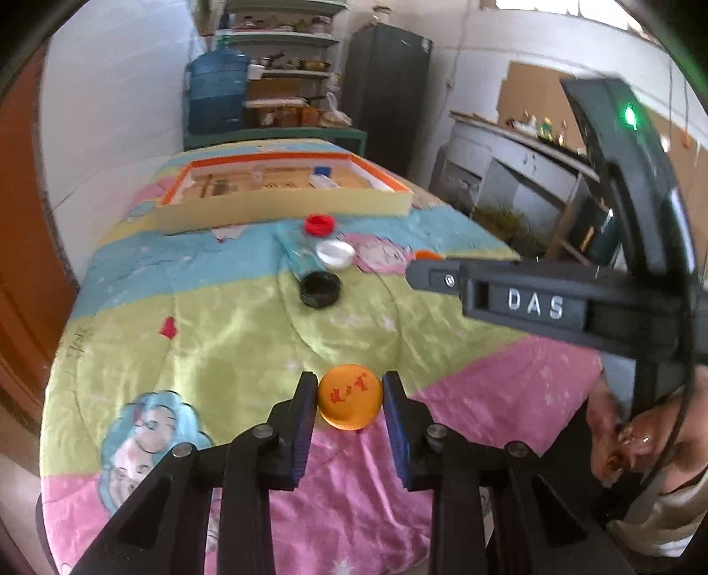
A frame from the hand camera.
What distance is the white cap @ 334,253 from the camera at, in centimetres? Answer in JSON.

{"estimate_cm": 22.3}

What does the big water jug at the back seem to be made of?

Clear plastic

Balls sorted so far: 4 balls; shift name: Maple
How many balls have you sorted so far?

I've sorted 4 balls so far.

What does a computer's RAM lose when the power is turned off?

The data stored in it

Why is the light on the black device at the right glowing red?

The light on that device is glowing green, not red.

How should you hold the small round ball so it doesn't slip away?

Grip it evenly around its middle.

